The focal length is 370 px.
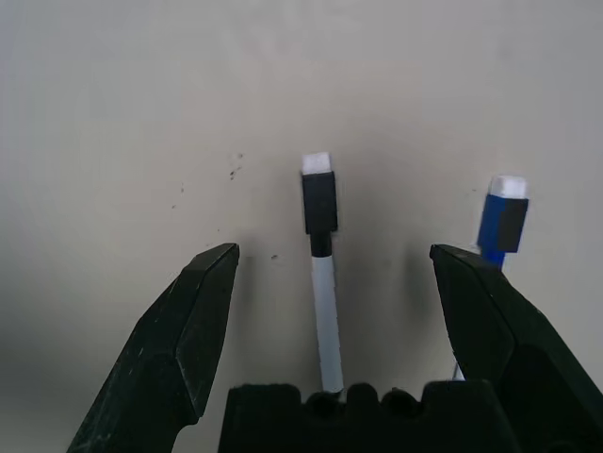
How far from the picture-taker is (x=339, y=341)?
0.17 meters

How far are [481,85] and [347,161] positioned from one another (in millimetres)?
61

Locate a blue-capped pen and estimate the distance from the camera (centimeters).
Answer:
(498, 221), 15.7 centimeters

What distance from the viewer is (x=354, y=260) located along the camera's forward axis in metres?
0.16

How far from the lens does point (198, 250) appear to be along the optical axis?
151 mm

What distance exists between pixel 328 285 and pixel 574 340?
12.9 cm

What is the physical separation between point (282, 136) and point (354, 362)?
0.352ft

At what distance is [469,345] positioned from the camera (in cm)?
9.3

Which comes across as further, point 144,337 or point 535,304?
point 535,304

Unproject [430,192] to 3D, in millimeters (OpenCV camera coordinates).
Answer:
(56, -14, 154)

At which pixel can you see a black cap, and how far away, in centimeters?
(321, 252), 15.5 centimeters

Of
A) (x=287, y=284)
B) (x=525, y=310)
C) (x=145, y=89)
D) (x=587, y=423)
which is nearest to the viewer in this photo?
(x=587, y=423)

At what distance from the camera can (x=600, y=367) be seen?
186 mm

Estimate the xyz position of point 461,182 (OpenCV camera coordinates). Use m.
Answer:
(0.069, -0.018, 0.154)

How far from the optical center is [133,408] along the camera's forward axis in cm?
6.5

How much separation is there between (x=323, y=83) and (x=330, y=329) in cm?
10.4

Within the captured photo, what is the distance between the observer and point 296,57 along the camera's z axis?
0.14m

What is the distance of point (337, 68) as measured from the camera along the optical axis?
0.14m

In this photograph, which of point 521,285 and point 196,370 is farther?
point 521,285
